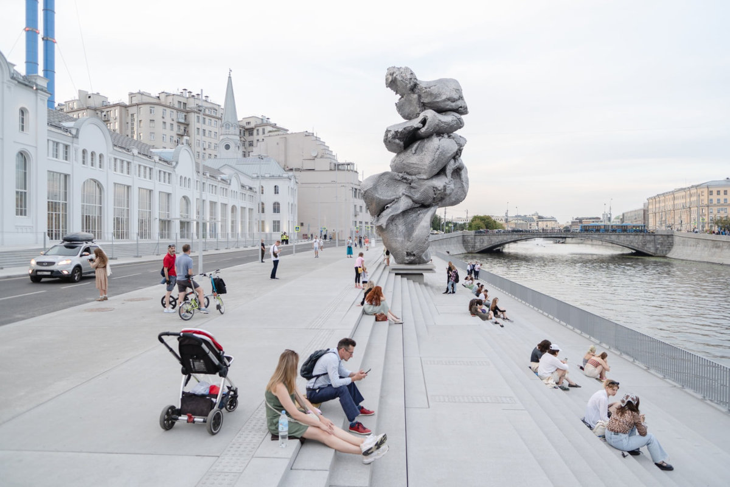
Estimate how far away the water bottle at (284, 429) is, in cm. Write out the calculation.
Edge pixels: (283, 410), (283, 447)
True size ≈ 36.1 cm
Size in the image = 447 - 410 = 37 px
Focal length ≈ 470 px
Distance from the camera = focal length · true size / size in the image = 470 · 36.1 / 37 = 458.6 cm
